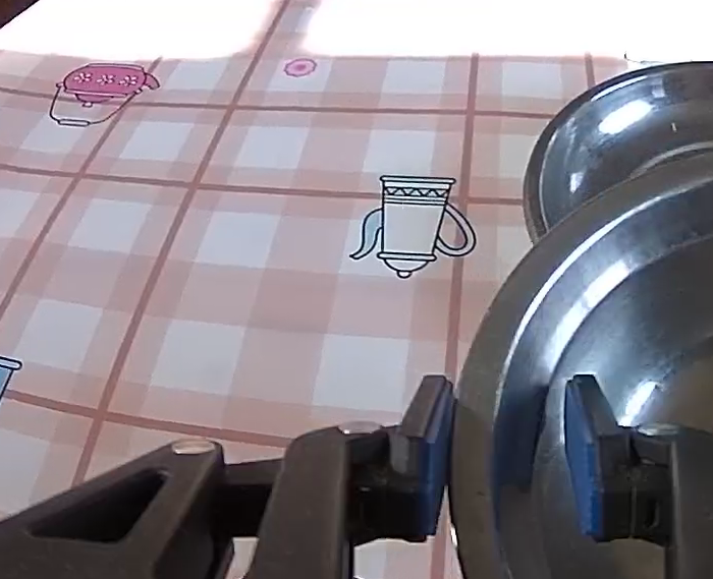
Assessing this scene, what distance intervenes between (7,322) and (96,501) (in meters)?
0.266

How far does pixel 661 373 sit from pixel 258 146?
0.267 m

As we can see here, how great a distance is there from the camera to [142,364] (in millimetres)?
304

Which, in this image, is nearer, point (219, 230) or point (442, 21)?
point (219, 230)

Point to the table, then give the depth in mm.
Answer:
[160,158], 391 mm

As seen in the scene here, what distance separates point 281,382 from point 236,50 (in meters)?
0.252

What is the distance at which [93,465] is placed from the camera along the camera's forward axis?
272mm

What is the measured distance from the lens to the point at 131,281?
335 millimetres

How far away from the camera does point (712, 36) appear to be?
433mm

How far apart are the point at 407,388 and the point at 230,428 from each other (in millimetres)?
69

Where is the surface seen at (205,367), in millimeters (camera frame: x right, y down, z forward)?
(-61, 32, 301)

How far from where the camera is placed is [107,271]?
339mm

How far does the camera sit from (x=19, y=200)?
0.370 meters

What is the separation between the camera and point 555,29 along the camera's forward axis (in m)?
0.447

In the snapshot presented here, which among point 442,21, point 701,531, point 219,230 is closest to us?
point 701,531

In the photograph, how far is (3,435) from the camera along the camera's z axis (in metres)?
0.278

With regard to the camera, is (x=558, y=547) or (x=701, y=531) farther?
(x=558, y=547)

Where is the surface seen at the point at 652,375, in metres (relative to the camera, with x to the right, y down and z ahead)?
(0.072, 0.022, 0.178)
